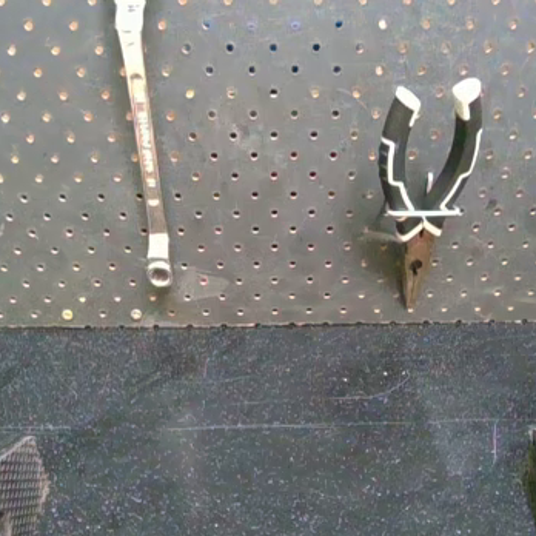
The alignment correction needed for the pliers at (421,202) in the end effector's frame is 8.5 cm to the right and 3.1 cm down.
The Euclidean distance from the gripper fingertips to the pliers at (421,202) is 27.8 cm.
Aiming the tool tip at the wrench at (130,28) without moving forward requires 9.3 cm to the left and 7.5 cm up.
